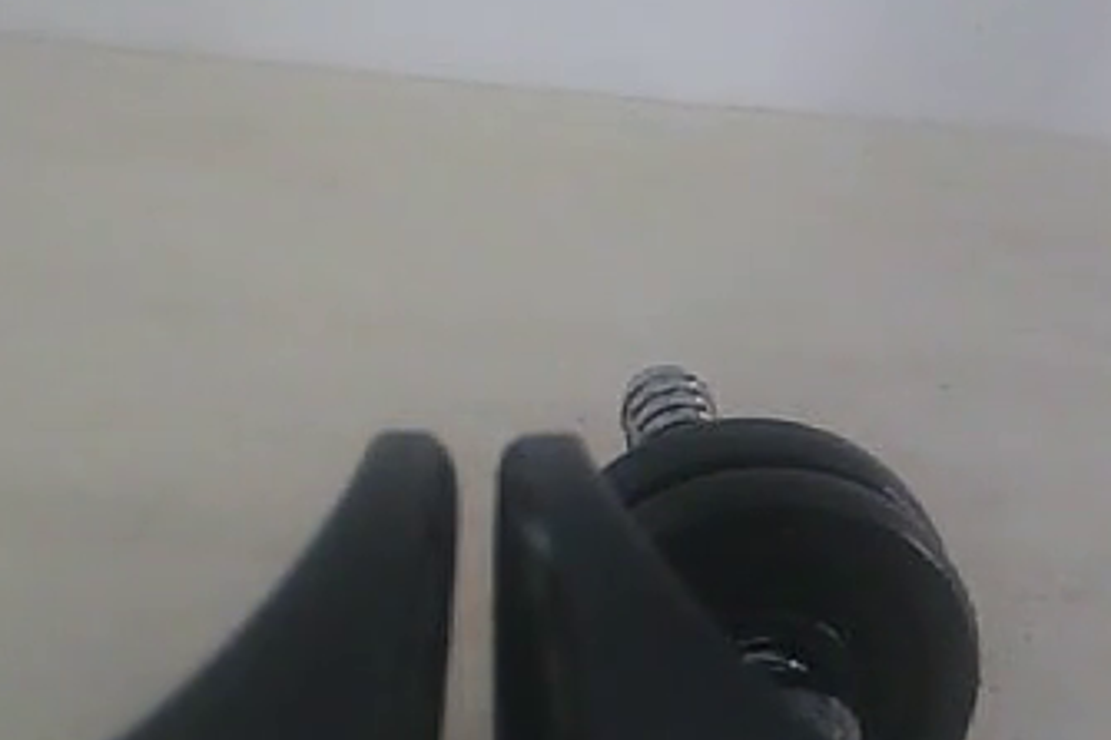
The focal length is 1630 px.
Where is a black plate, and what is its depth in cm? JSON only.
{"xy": [767, 439], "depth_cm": 29.9}
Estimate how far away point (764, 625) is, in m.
0.284
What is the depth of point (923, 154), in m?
0.627
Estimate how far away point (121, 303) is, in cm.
49.3
